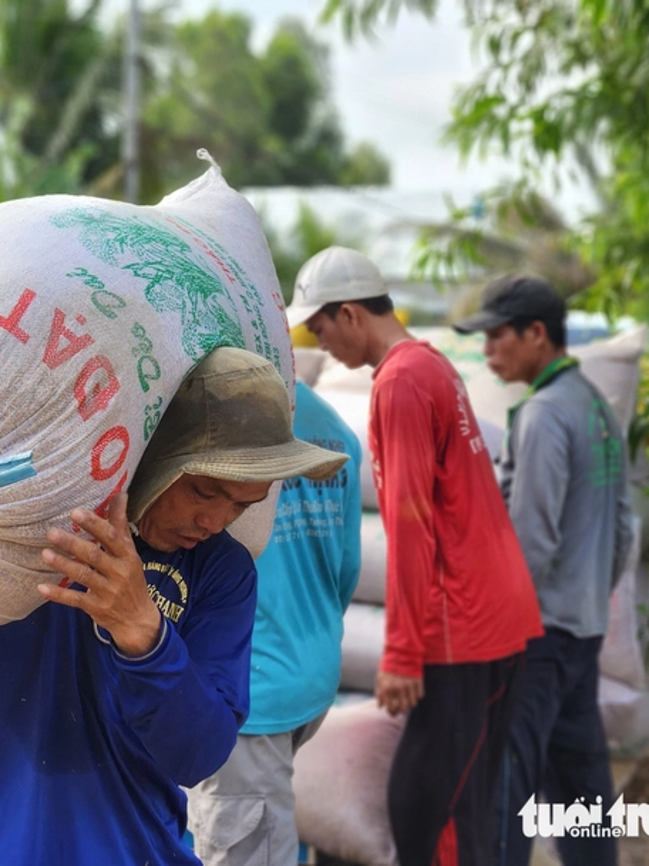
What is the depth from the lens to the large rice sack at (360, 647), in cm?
361.7
